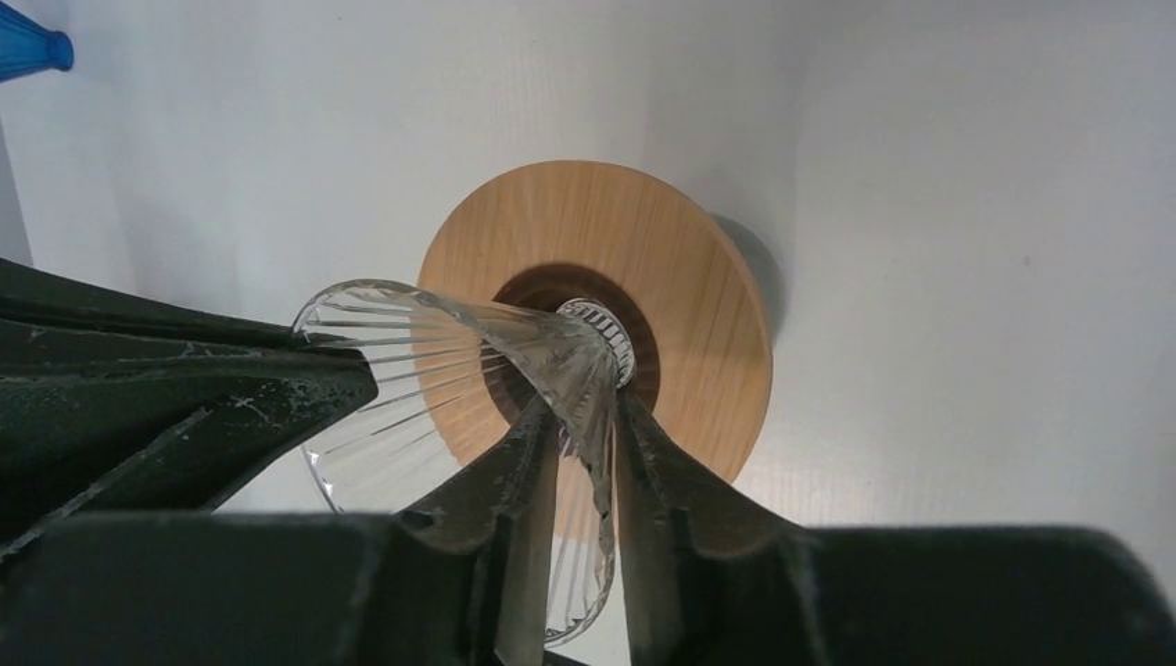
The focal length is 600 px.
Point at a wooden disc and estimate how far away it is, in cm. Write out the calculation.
Location: (590, 218)
Edges: (475, 192), (770, 379)
Size in pixels = sqrt((770 - 475)^2 + (379 - 192)^2) = 349 px
Physical size: about 10.2 cm
Depth = focal length * physical size / size in pixels = 600 * 10.2 / 349 = 17.5 cm
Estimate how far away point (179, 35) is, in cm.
43.1
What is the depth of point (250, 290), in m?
0.457
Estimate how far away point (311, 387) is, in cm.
14.3
